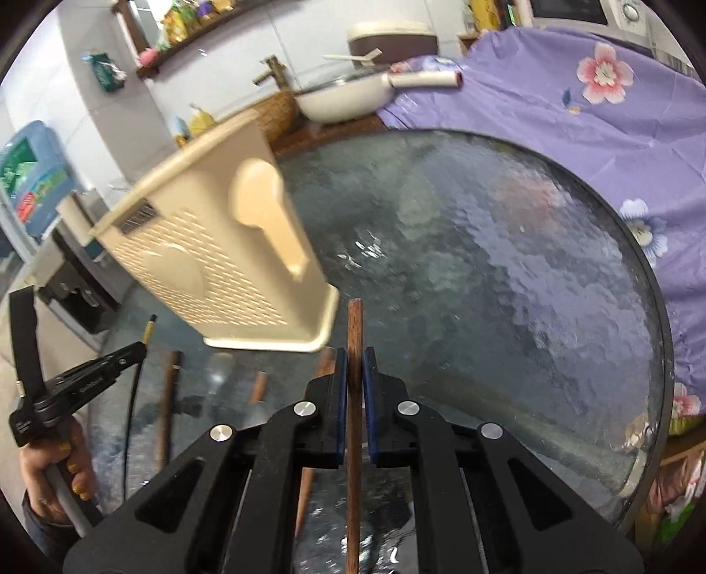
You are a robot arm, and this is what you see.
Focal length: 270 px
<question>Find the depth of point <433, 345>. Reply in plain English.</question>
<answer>It's 6.7 in away.</answer>
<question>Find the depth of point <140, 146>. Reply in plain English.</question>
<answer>It's 26.2 in away.</answer>
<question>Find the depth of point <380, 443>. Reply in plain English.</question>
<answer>It's 2.5 in away.</answer>
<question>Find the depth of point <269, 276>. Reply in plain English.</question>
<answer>It's 5.8 in away.</answer>
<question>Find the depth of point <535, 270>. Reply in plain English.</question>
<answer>It's 7.1 in away.</answer>
